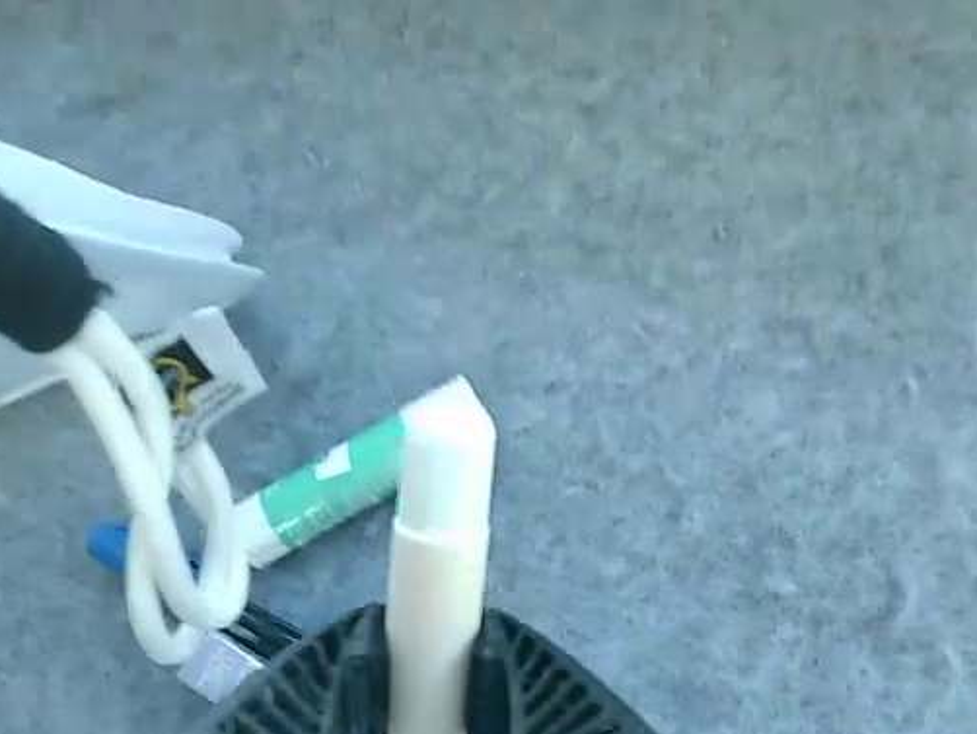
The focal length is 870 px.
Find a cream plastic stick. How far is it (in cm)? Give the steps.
Location: (438, 565)
Endpoints: (391, 660), (467, 666)
Apparent size = √((467 - 391)² + (666 - 660)²) = 76 px
True size ≈ 1.1 cm
Distance = focal length × true size / apparent size = 870 × 1.1 / 76 = 12.6 cm
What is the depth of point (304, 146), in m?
0.308
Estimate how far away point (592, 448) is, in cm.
25.6
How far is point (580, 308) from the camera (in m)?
0.269
